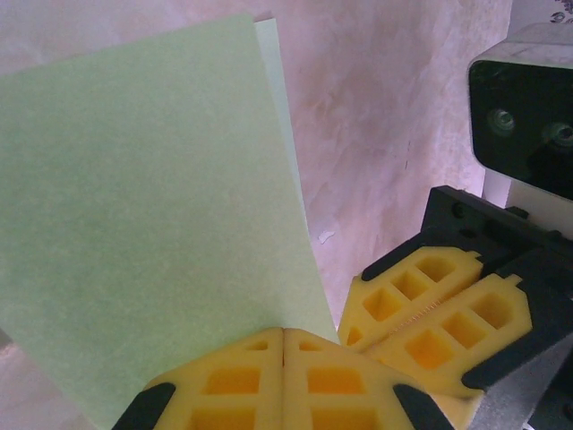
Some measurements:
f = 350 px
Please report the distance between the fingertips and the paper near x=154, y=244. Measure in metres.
~0.043 metres
